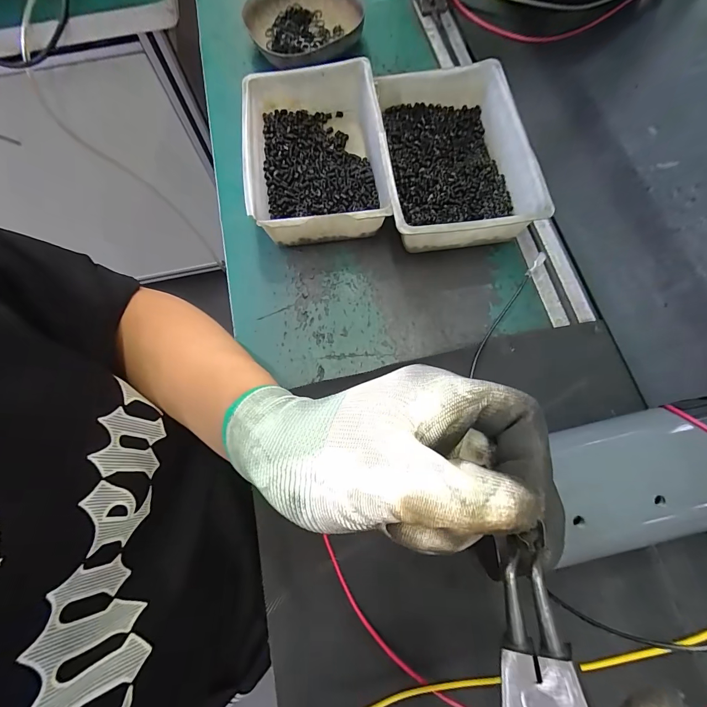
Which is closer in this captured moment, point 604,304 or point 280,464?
point 280,464

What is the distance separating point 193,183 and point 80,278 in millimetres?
675

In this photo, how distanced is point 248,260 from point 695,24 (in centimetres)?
62.6

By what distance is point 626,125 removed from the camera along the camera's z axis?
38.6cm

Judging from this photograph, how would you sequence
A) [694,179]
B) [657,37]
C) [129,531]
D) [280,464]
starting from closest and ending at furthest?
1. [280,464]
2. [129,531]
3. [694,179]
4. [657,37]

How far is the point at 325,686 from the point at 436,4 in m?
0.754

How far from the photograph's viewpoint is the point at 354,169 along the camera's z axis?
0.380 metres

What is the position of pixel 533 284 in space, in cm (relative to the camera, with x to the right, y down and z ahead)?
(17.5, -6.7, 33.9)

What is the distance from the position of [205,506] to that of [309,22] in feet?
1.983

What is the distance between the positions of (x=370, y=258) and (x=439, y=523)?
28.9 centimetres

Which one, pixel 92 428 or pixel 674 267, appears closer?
pixel 92 428

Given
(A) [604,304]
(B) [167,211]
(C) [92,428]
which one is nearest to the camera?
(C) [92,428]

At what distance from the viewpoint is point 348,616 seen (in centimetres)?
26.6

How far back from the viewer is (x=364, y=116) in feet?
1.252

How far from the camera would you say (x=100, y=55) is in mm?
555

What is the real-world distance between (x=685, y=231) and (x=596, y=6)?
29.6cm

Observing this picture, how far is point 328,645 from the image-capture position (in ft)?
0.851

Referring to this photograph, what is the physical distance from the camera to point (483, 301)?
1.108 feet

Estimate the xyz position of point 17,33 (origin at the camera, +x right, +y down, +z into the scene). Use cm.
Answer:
(-47.3, -45.0, 49.1)

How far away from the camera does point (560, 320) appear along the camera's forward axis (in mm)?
328

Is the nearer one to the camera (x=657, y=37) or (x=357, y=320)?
(x=357, y=320)

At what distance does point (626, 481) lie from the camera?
21.7 centimetres

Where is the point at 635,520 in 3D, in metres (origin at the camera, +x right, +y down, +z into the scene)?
(0.171, 0.101, 0.211)
